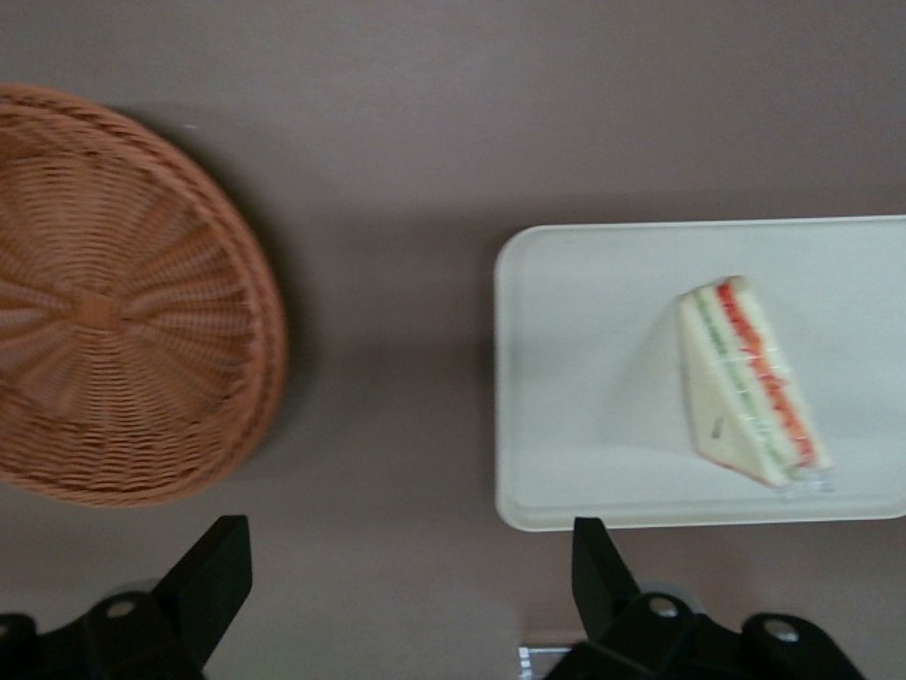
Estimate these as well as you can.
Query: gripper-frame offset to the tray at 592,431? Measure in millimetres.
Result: 127 millimetres to the right / 66 millimetres down / 287 millimetres forward
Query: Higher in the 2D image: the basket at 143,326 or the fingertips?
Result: the basket at 143,326
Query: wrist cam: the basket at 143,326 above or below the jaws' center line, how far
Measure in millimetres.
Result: 27 millimetres up
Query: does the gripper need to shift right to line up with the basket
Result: no
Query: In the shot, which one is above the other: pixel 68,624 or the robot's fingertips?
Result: the robot's fingertips
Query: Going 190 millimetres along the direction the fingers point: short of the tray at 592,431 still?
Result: yes
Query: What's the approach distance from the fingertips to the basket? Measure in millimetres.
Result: 253 millimetres
